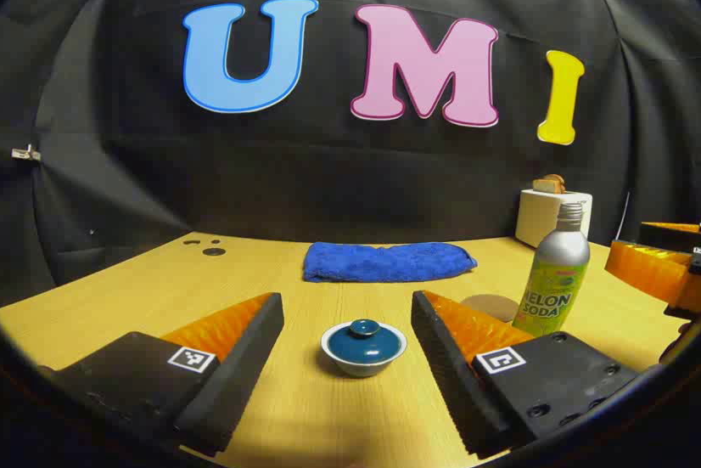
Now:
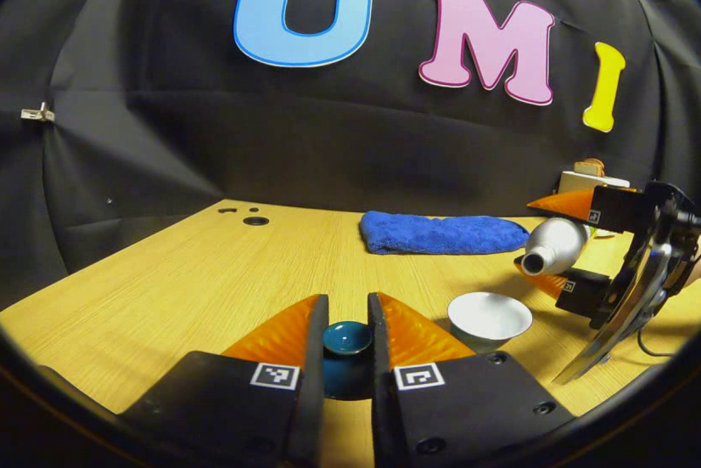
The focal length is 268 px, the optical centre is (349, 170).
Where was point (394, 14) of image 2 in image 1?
[327, 48]
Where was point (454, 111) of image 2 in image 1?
[392, 143]
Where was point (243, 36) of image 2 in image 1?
[191, 85]
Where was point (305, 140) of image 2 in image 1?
[253, 178]
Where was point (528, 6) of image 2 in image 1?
[467, 23]
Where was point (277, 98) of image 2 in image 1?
[225, 140]
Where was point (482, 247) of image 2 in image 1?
[417, 274]
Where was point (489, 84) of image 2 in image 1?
[424, 112]
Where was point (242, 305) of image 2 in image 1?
[179, 319]
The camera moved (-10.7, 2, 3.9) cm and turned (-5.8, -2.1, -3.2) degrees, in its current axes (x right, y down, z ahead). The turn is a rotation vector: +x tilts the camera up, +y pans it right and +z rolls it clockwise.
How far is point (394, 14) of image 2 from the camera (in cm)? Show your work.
In image 1: (327, 48)
Lens distortion: too large to triangulate
Depth ~ 47.2 cm
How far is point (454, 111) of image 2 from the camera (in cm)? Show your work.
In image 1: (392, 143)
Lens distortion: too large to triangulate
Depth ~ 54.2 cm
